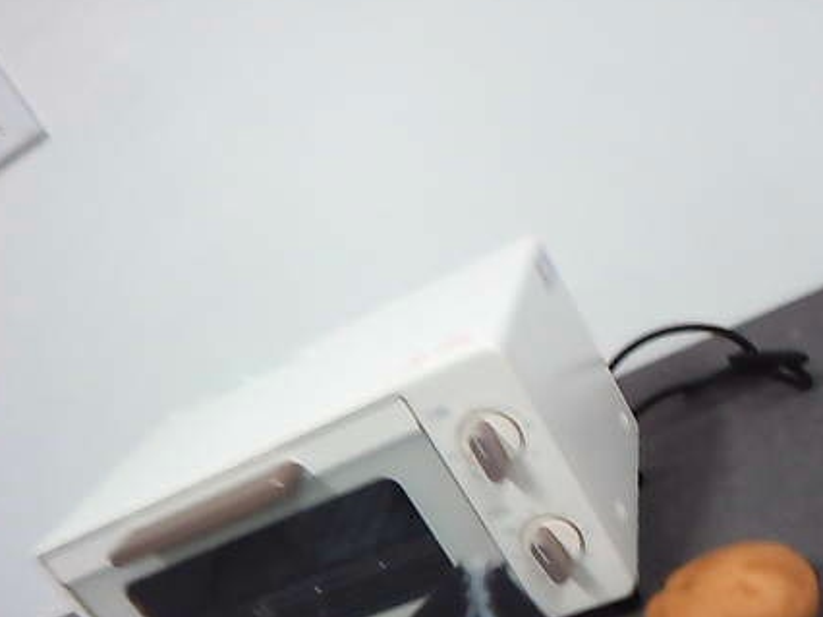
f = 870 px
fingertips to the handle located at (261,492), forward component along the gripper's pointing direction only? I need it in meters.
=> 0.334 meters
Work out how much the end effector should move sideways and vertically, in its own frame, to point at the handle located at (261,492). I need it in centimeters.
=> 12.7 centimeters left, 14.8 centimeters down
